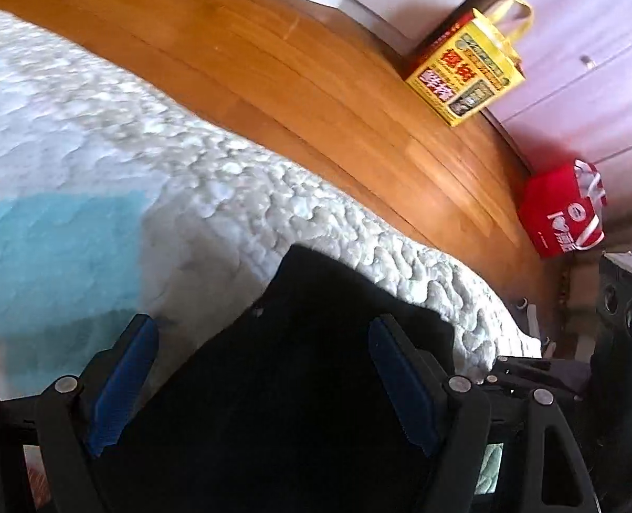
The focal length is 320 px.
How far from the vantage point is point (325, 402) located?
128mm

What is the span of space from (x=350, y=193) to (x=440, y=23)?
0.670 metres

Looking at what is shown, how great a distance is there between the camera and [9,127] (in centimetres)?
8.9

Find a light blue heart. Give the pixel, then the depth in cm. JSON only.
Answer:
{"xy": [43, 250], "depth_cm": 9.5}

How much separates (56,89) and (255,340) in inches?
6.66

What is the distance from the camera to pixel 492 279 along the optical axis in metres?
0.962

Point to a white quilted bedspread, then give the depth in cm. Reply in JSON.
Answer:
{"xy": [80, 119], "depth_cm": 11.7}

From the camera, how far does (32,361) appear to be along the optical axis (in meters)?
0.087

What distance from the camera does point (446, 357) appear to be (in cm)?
16.3

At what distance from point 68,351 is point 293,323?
97 mm

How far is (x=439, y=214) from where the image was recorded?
890 mm

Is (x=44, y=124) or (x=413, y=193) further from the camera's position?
(x=413, y=193)

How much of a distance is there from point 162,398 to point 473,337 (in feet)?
0.556

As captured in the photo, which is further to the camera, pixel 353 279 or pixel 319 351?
pixel 353 279

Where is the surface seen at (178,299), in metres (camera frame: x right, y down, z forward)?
(-0.056, 0.019, 0.125)

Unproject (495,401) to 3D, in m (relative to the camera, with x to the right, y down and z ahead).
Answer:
(0.053, 0.041, 0.076)

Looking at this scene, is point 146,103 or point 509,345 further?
point 509,345

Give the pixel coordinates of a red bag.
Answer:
(563, 213)

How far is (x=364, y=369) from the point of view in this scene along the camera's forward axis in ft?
0.454

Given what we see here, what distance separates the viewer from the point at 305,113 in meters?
0.753

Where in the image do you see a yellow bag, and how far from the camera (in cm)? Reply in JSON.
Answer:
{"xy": [469, 72], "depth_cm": 79.4}
